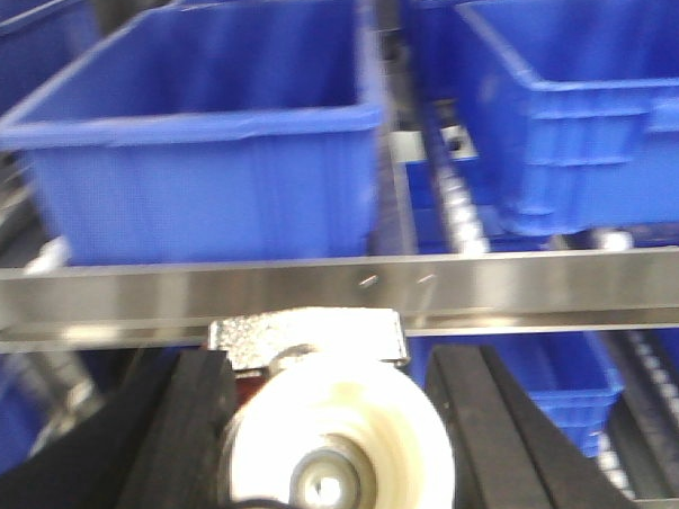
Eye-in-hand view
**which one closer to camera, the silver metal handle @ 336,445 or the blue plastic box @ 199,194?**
silver metal handle

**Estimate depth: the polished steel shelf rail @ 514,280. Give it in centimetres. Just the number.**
56.2

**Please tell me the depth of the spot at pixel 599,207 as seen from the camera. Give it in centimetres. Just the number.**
59.7

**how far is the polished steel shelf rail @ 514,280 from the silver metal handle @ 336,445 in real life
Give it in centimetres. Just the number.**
49.0

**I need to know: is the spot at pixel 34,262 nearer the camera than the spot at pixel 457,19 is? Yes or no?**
yes

